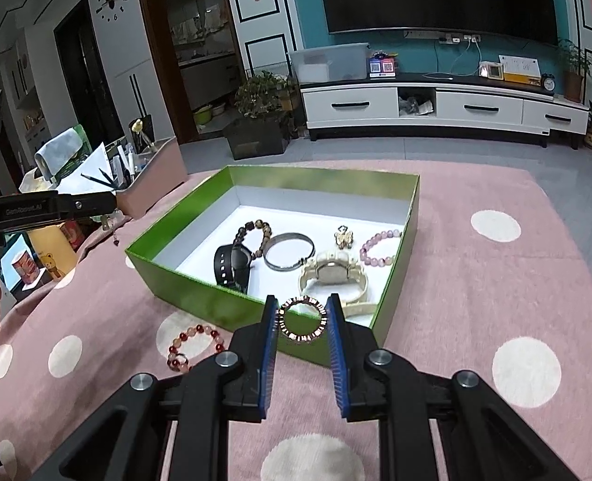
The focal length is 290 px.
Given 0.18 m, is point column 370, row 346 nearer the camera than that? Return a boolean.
true
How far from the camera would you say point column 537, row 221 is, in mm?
about 288 mm
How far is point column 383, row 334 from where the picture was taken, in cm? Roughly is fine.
about 21 cm
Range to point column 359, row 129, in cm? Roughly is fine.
about 174 cm
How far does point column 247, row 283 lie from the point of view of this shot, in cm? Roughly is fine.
about 30 cm
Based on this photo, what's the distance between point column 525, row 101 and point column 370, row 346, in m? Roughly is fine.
about 1.97 m
